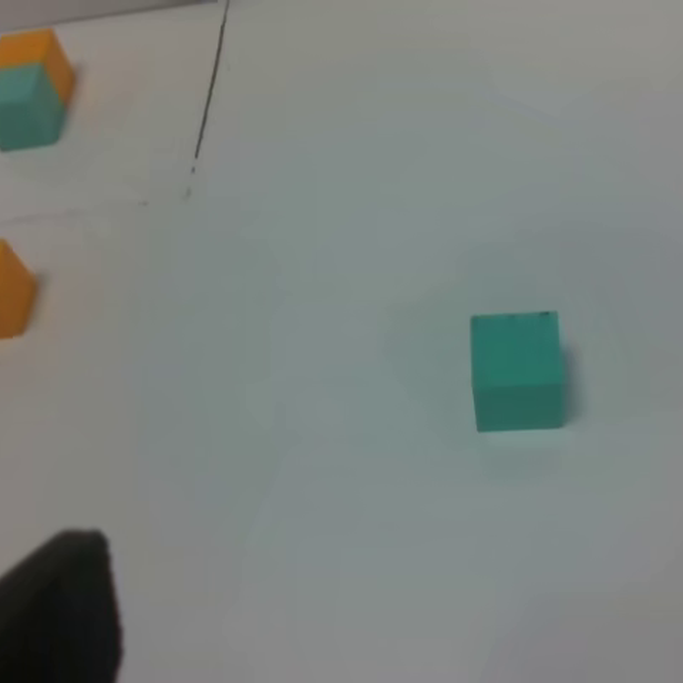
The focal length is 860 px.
Prompt: Could you work out how the teal cube at (515,370) must move to reach the template at (107,171), in terms of the camera's left/right, up/down and forward/back? (in millimetres) Count right and up and forward as positive.
Response: -237, +123, +184

Prompt: Is the width of the teal cube at (515,370) greater than 100 millimeters?
Response: No

